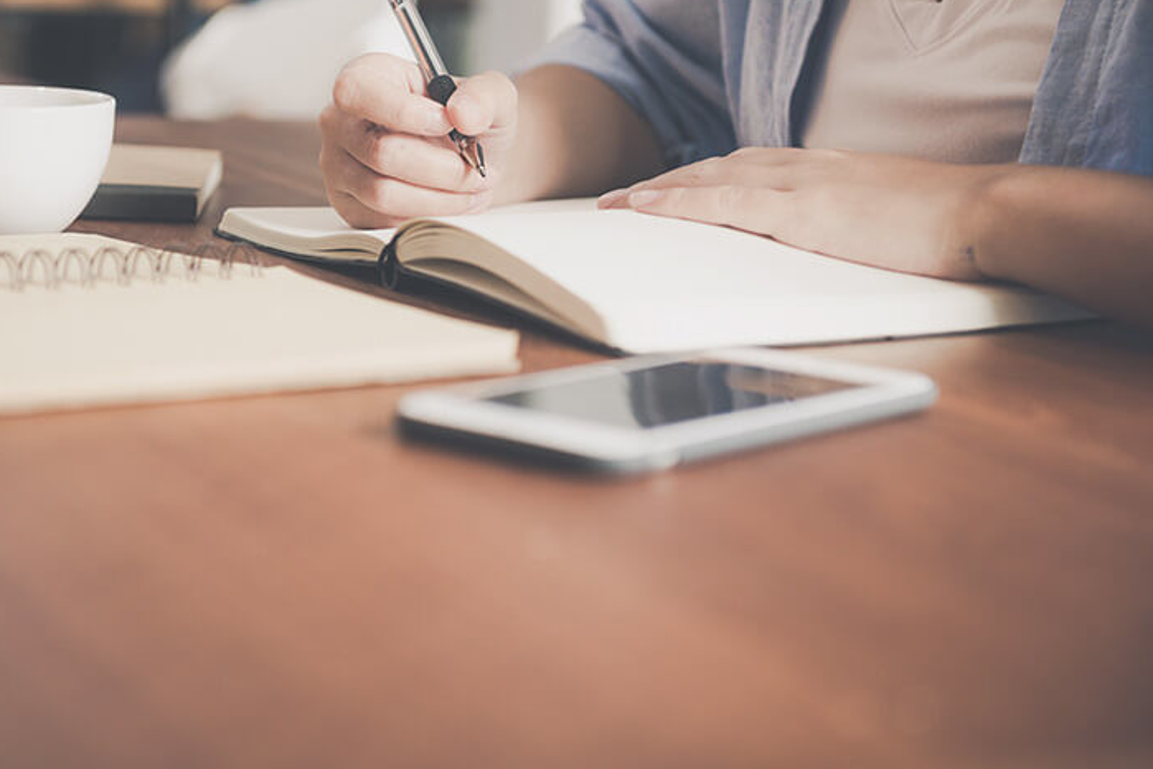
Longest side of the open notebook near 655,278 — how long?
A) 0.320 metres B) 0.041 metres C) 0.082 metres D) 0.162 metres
A
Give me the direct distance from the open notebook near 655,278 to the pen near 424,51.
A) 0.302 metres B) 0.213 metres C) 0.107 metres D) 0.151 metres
B
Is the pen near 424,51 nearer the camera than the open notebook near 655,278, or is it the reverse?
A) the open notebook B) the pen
A
